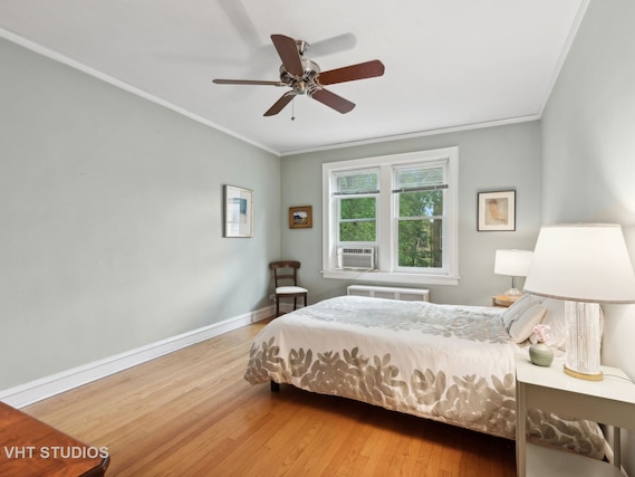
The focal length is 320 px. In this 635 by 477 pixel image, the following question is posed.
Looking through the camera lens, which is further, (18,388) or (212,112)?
(212,112)

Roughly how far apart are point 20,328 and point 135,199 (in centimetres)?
137

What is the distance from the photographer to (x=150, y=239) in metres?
3.20

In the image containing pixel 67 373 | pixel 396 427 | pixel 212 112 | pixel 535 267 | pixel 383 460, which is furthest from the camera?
pixel 212 112

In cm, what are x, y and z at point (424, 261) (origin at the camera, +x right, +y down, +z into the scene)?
(149, 33, 453)

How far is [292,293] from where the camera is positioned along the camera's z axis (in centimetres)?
458

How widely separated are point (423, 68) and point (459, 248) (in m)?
2.32

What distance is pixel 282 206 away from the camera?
5385 mm

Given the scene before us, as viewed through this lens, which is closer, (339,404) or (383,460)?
(383,460)

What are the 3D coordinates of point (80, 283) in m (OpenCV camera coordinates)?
(-2.00, 0.38, 2.63)

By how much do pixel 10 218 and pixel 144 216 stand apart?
3.42 feet

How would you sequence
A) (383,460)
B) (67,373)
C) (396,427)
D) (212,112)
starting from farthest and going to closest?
(212,112) > (67,373) > (396,427) > (383,460)

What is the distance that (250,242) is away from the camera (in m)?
4.66

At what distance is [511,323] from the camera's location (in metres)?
2.19

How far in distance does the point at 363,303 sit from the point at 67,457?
2.70 meters

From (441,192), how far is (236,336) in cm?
330

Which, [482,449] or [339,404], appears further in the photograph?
[339,404]

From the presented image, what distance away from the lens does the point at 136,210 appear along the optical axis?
3.08m

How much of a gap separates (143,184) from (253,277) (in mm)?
2087

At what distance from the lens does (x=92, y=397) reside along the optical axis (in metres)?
2.42

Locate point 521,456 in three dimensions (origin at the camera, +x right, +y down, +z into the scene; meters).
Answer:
(0.90, 0.96, 1.45)

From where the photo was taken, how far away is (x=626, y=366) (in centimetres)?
154

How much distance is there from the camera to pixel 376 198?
15.7ft
